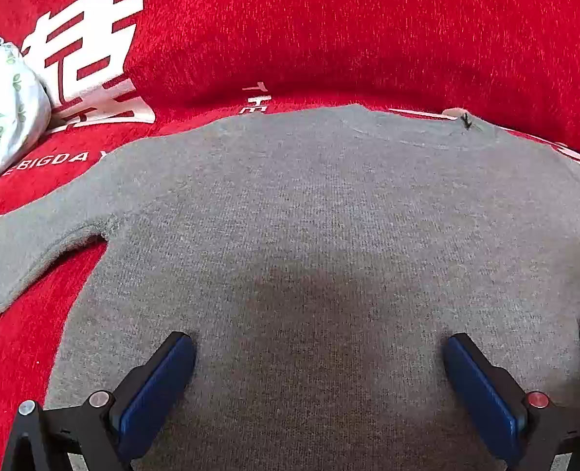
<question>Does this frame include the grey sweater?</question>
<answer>Yes.</answer>
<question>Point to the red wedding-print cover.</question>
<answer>(365, 15)</answer>
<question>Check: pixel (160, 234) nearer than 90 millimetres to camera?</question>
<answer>No.</answer>
